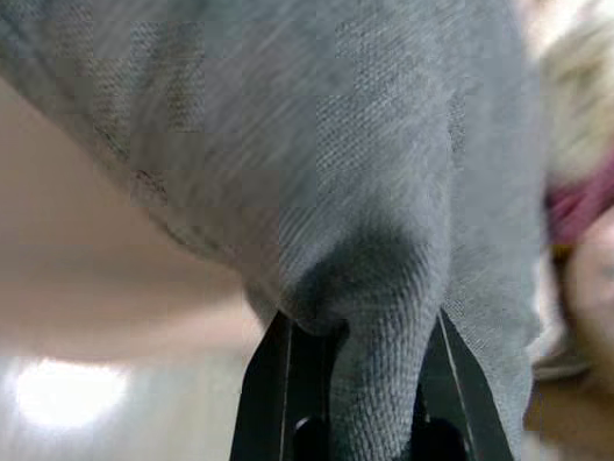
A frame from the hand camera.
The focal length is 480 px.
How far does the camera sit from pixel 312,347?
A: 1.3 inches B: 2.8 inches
B

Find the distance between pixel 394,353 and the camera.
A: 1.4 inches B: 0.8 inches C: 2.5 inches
C

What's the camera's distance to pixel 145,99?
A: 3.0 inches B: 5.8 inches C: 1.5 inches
A

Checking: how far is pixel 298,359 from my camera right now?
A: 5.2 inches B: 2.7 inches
B

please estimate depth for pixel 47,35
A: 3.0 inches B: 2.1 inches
A

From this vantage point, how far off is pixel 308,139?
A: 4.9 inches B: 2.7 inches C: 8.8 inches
B

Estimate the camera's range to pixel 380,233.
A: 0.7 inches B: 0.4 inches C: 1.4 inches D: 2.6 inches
D

